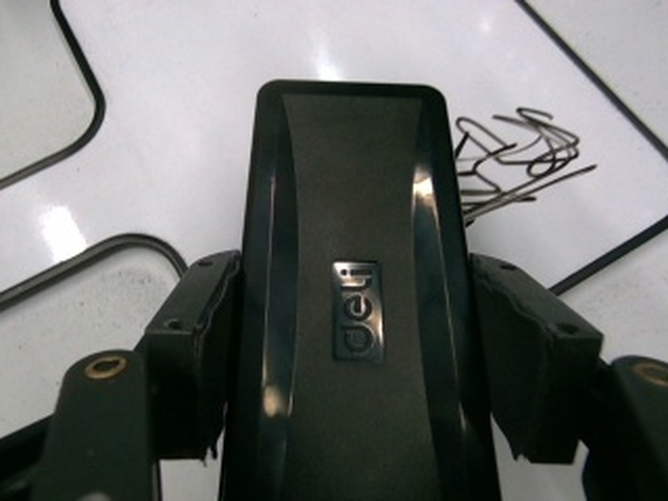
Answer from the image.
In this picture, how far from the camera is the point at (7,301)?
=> About 13.4 centimeters
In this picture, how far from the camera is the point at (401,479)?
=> About 6.9 centimeters
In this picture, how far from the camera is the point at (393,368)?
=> About 7.5 centimeters
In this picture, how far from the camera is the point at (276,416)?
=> About 7.2 centimeters
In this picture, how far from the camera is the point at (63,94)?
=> About 16.4 centimeters
